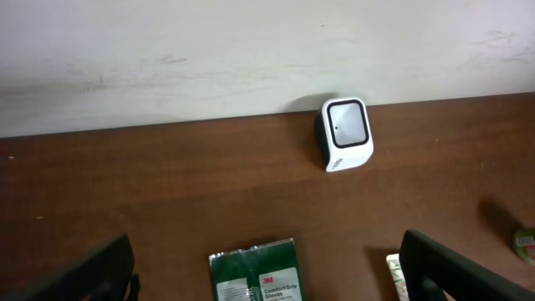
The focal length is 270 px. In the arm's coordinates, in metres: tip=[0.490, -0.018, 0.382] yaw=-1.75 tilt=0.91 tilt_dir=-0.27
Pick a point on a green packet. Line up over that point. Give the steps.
Green packet: at (255, 272)
Going straight down, the gripper lands at: (239, 273)
Error right in the image ≈ 0.025 m
Error up in the image ≈ 0.002 m
Image right, in the arm's axes = (cos(yaw), sin(yaw)) = (cos(-1.75), sin(-1.75)) = (-0.178, -0.984)
Image up, in the arm's axes = (-sin(yaw), cos(yaw)) = (0.984, -0.178)
Move = error right * image right + error up * image up = 0.025 * (-0.178, -0.984) + 0.002 * (0.984, -0.178) = (-0.002, -0.025) m
Target = tip + move = (0.490, -0.018) + (-0.002, -0.025) = (0.488, -0.043) m
Distance to move = sqrt((-0.002)^2 + (-0.025)^2) = 0.025 m
Lined up to begin with (within 0.02 m)? 0.025 >= 0.02, so no
